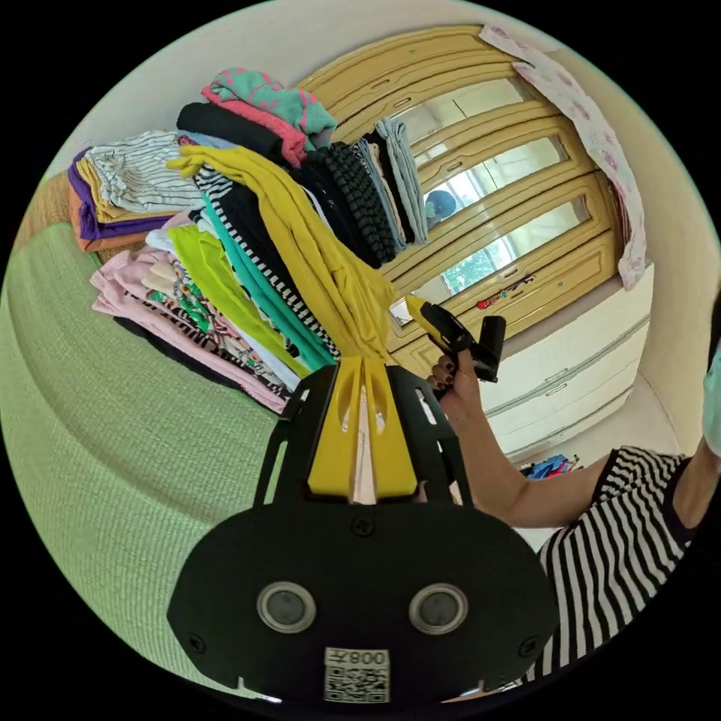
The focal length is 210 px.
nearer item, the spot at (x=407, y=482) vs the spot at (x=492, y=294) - the spot at (x=407, y=482)
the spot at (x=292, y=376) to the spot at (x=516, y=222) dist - 1.17 m
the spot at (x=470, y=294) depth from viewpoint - 1.02 m
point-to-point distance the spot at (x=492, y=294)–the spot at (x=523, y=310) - 0.24 m
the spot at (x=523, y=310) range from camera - 1.01 m
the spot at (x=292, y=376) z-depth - 0.36 m
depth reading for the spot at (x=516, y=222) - 0.70 m
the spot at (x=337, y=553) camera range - 0.04 m
